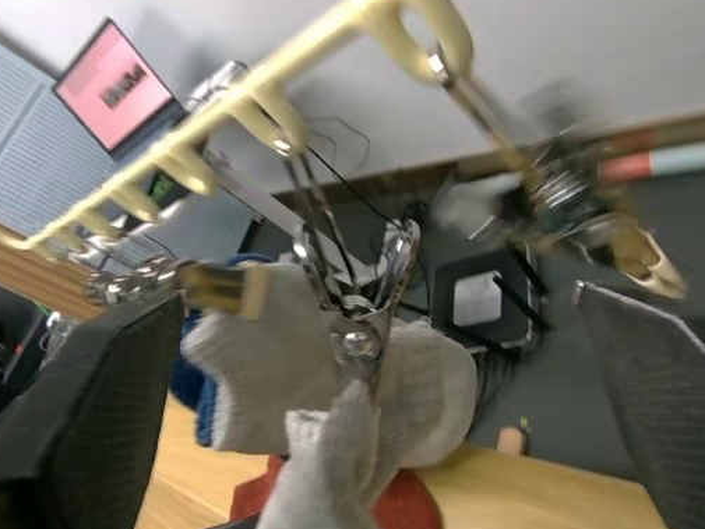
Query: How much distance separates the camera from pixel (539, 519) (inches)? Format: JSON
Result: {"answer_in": 11.1}
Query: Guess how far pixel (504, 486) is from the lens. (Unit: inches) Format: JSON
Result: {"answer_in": 11.8}
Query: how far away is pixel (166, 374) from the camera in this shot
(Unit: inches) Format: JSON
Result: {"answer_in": 3.7}
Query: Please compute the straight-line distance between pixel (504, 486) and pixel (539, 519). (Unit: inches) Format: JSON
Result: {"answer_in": 1.0}
